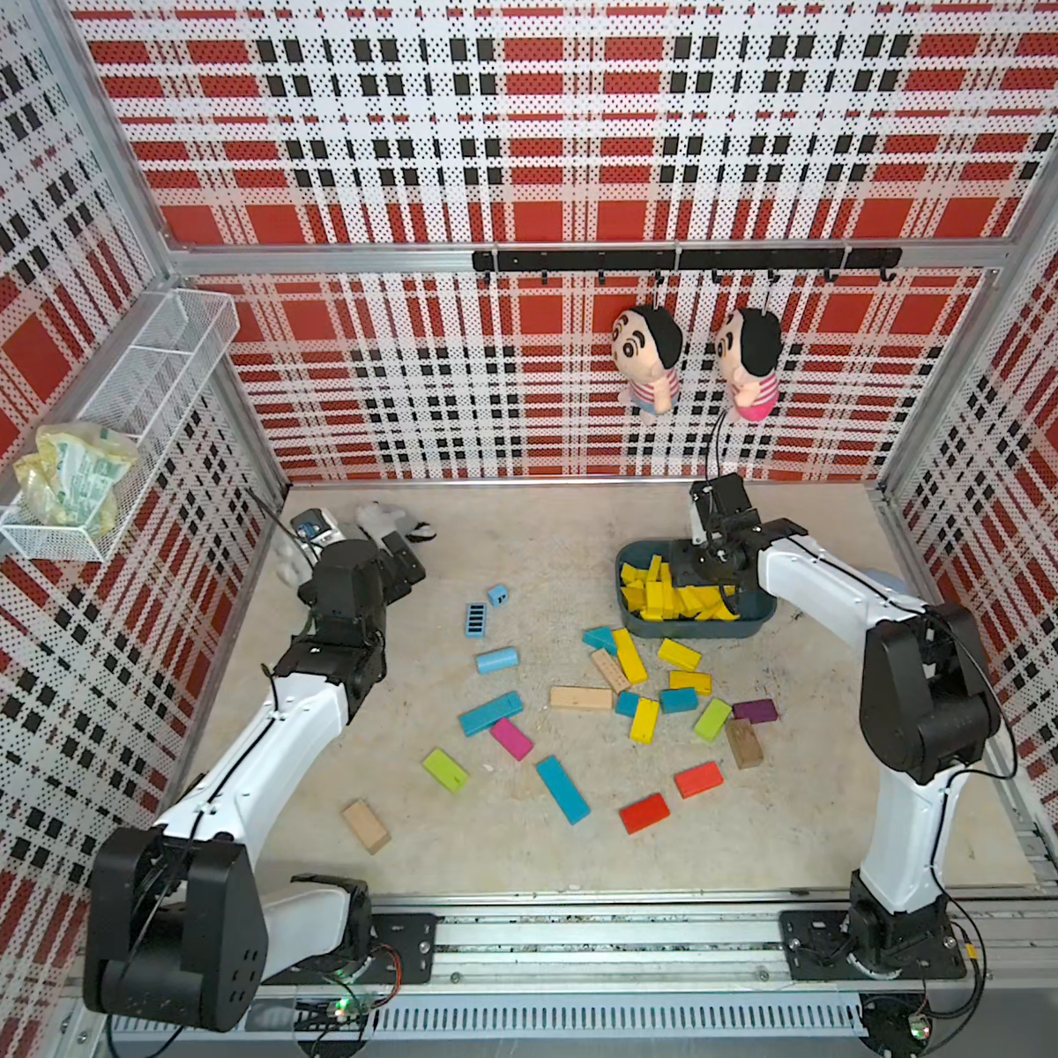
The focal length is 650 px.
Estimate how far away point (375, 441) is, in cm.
121.4
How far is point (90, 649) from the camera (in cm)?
77.9
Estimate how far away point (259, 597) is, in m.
1.09
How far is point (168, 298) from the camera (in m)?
0.88
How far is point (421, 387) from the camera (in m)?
1.12
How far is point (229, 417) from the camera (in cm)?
110.0
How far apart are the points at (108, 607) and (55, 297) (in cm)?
36.7
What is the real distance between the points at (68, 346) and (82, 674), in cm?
38.3
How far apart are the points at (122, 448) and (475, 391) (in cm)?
57.5
